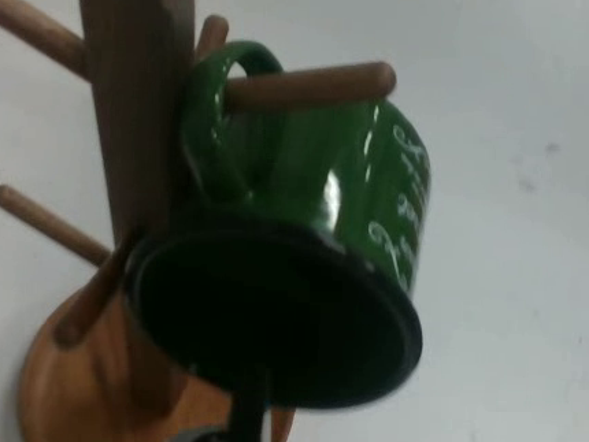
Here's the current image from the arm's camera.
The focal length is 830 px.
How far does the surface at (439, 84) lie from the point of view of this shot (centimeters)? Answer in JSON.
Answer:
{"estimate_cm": 62.8}
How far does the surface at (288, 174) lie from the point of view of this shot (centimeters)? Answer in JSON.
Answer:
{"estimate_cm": 23.0}
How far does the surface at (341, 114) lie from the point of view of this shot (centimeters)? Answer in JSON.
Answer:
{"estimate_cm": 24.7}
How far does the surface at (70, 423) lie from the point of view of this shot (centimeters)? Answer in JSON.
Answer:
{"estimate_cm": 44.4}
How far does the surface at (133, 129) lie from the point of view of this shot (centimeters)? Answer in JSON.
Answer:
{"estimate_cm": 23.4}
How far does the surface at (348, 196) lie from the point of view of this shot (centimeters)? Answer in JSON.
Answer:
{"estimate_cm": 23.1}
